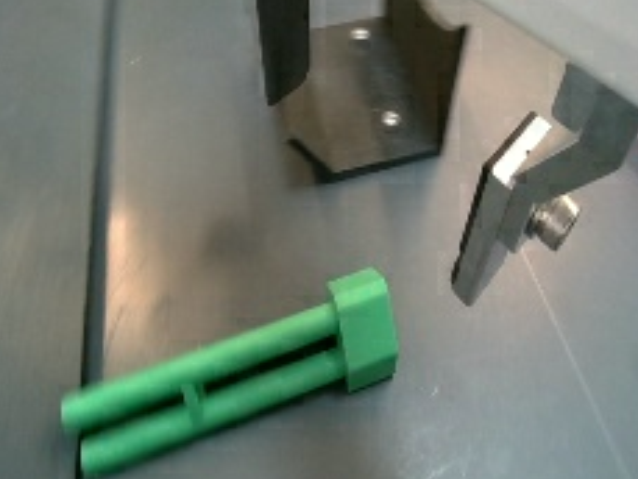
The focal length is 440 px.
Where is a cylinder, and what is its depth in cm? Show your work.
Location: (93, 407)
Edge pixels: (61, 418), (334, 322)
Span in pixels = √((334 − 61)² + (418 − 322)²) = 289 px
Actual span ≈ 12.3 cm
Distance = focal length × actual span ÷ span in pixels = 440 × 12.3 ÷ 289 = 18.7 cm
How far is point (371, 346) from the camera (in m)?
0.207
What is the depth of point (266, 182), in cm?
28.5
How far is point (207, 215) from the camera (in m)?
0.272
